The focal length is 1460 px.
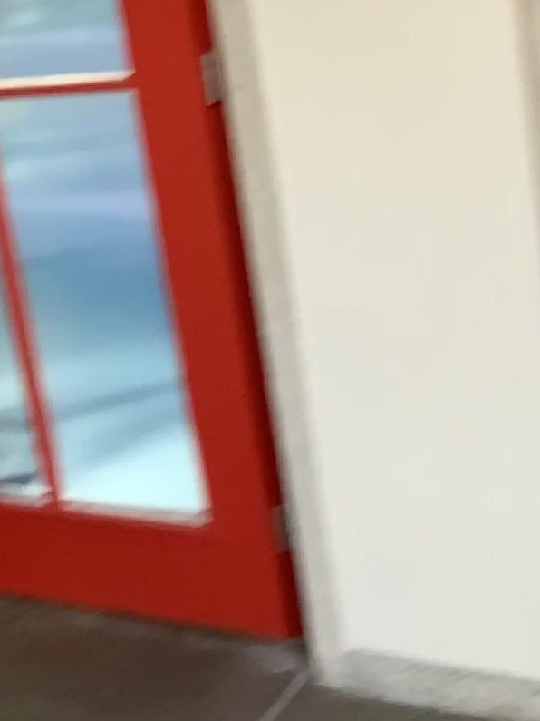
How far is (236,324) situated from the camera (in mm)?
2667

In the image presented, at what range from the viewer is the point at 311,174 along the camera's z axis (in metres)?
2.38

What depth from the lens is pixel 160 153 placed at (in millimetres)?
2603

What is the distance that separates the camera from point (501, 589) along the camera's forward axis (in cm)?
253

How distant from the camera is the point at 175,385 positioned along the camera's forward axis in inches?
110

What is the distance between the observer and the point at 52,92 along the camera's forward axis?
2662 mm

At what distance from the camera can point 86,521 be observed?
3.04 m

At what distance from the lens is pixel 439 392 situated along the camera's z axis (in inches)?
96.0

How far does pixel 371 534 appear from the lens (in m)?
2.60

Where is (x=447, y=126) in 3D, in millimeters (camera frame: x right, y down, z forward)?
(275, -361, 2255)
